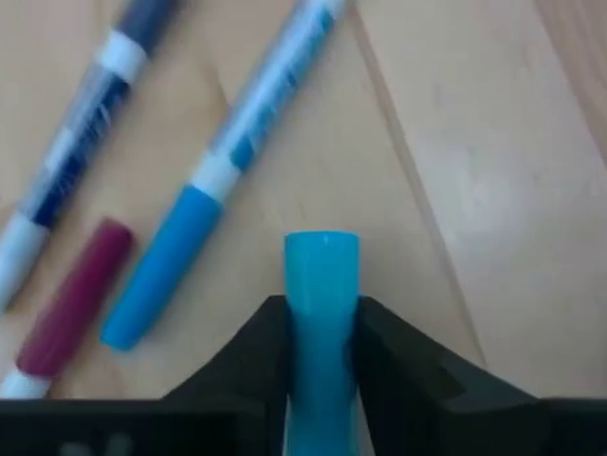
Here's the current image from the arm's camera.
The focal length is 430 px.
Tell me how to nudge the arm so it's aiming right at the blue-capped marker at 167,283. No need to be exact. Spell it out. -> Four centimetres left, then one centimetre up
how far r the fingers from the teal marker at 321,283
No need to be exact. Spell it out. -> Two centimetres
